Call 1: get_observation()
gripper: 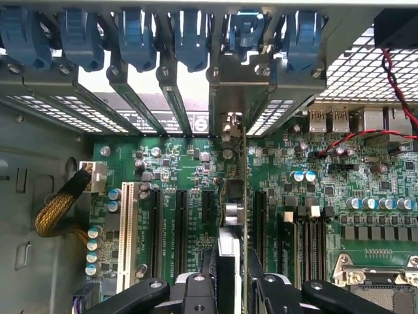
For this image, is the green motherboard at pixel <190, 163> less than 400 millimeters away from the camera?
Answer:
yes
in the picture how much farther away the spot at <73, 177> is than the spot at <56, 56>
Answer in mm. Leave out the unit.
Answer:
54
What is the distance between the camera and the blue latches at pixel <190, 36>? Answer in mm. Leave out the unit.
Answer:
88
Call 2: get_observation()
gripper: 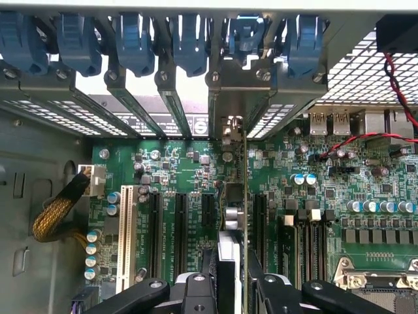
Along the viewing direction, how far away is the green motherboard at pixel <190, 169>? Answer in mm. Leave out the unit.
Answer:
209
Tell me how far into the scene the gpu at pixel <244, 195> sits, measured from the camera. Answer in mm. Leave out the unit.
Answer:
149
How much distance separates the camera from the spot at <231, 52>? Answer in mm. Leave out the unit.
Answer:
99
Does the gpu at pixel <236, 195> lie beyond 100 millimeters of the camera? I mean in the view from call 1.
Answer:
yes
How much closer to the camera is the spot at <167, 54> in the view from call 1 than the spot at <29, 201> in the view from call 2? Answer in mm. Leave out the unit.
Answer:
48
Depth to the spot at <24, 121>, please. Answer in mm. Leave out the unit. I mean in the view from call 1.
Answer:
143
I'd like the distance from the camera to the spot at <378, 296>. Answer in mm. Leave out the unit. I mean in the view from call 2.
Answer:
196
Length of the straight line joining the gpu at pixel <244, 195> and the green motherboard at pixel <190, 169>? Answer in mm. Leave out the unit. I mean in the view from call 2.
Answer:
71
